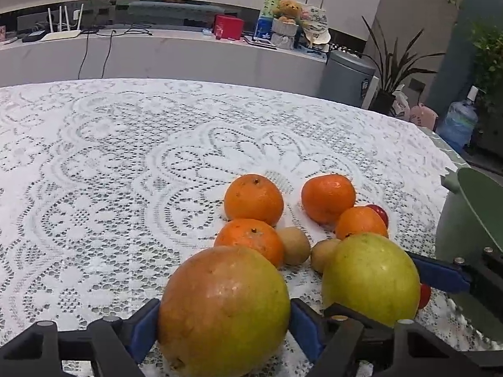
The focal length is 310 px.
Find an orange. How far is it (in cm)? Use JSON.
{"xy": [250, 197], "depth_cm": 21.6}
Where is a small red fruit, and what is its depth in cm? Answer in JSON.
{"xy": [425, 296], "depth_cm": 19.3}
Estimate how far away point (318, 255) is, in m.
0.206
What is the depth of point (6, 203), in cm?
20.9
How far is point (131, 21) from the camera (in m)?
1.333
